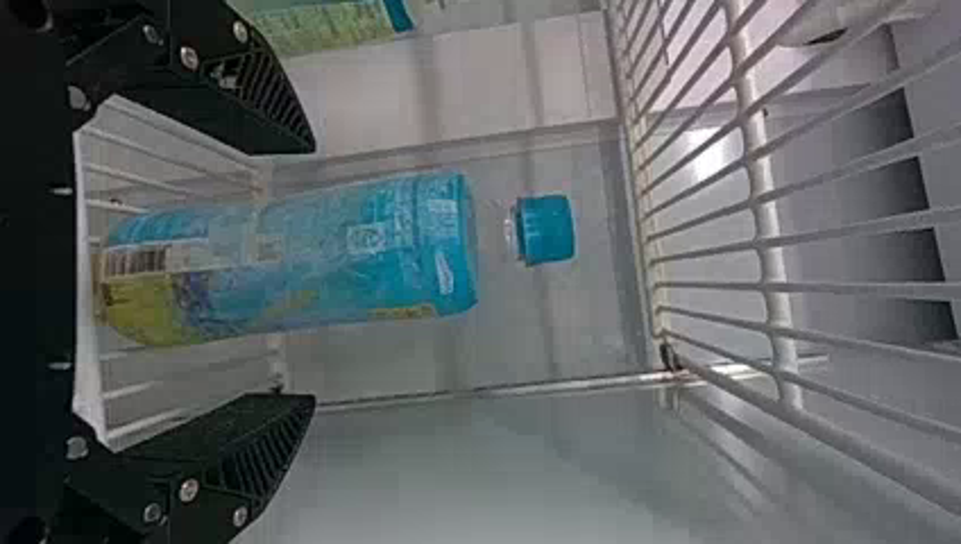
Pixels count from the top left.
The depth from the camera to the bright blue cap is 20 centimetres.
